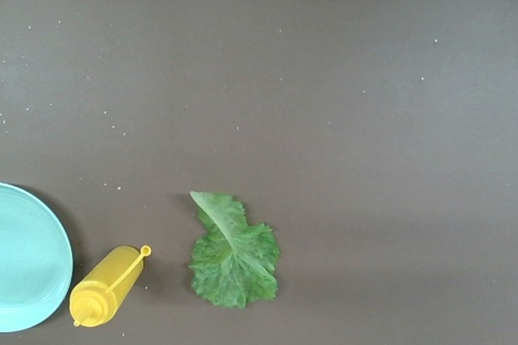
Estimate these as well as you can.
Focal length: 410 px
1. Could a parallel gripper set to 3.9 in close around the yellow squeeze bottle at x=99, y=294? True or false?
True
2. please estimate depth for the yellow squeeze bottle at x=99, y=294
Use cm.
~39.1 cm
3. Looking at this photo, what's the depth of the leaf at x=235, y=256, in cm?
~52.3 cm
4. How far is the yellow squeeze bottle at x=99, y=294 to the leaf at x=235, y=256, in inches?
~7.5 in
